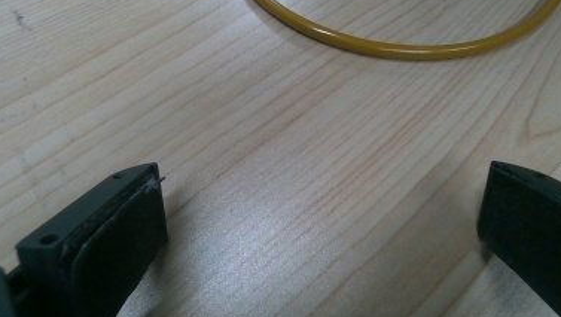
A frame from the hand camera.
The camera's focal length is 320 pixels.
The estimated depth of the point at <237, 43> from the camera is 0.13m.
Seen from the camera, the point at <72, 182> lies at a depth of 0.11m.
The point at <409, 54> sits 0.12m from the camera.
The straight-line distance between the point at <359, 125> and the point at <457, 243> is 0.05m.
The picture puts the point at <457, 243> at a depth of 0.09m.
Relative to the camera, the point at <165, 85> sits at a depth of 0.12m.
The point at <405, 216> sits 0.10m from the camera.
